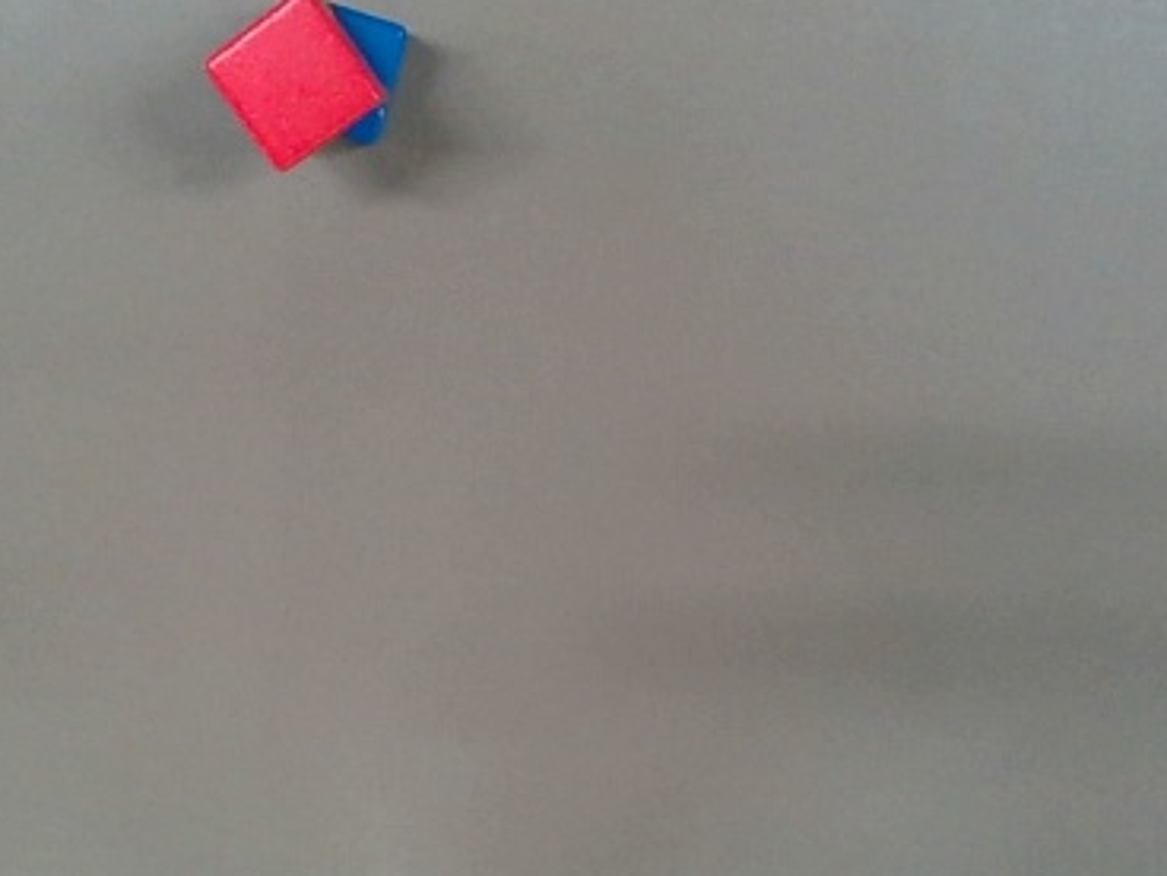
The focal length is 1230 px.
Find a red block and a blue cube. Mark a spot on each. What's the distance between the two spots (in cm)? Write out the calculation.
Red block: pixel (299, 84), depth ≈ 46.7 cm
Blue cube: pixel (378, 36), depth ≈ 50.2 cm
Difference in the image plane ≈ 4.2 cm
Depth difference = 50.2 − 46.7 = 3.5 cm
Straight-line distance = √(difference in the image plane² + depth difference²) = √(4.2² + 3.5²) = 5.5 cm
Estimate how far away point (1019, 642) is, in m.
0.626
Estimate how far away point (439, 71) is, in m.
0.549
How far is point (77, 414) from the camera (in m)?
0.601
